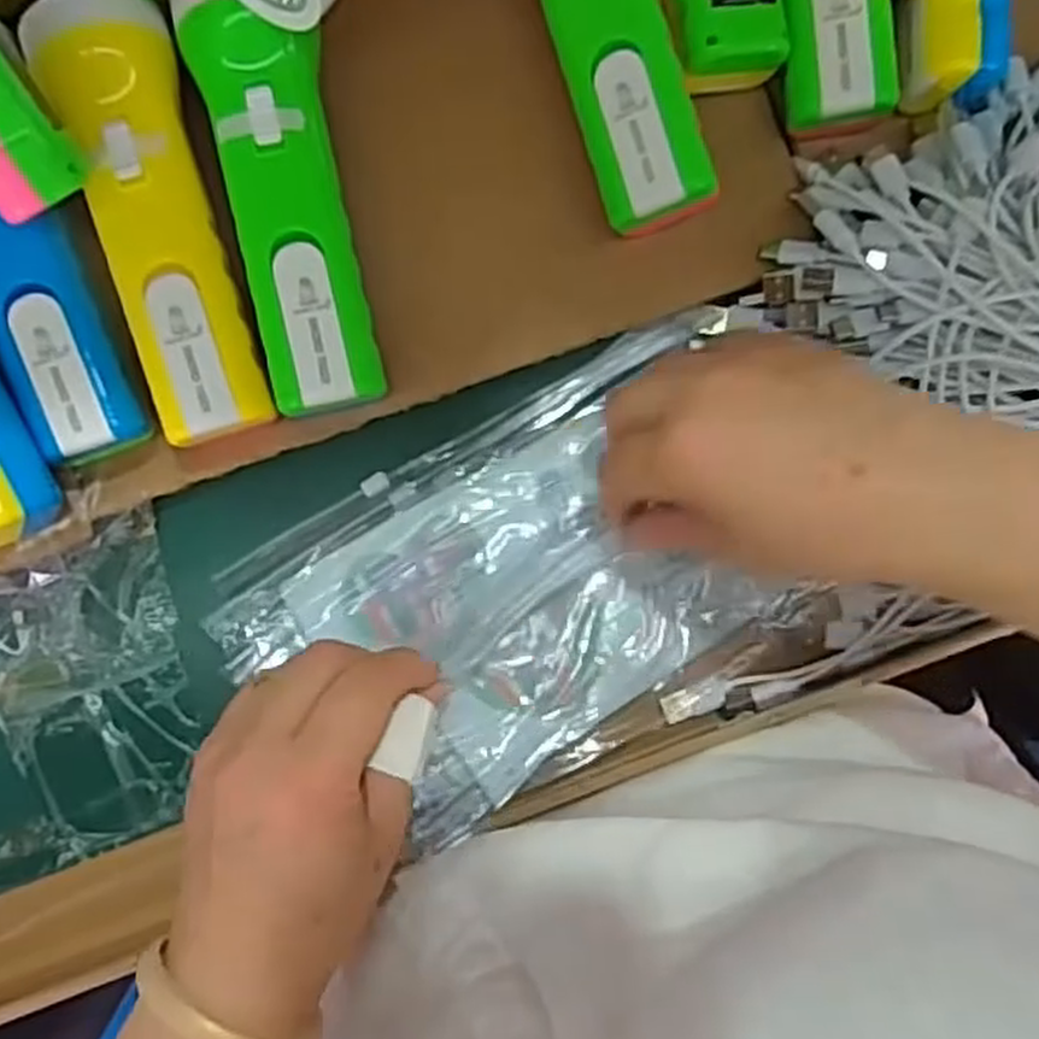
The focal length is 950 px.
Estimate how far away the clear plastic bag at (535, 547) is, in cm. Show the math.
Edge pixels: (220, 651), (747, 320)
Physical size ≈ 25.7 cm
Size in pixels = √((747 − 220)² + (651 − 320)²) = 622 px
Depth = focal length × physical size ÷ size in pixels = 950 × 25.7 ÷ 622 = 39.3 cm
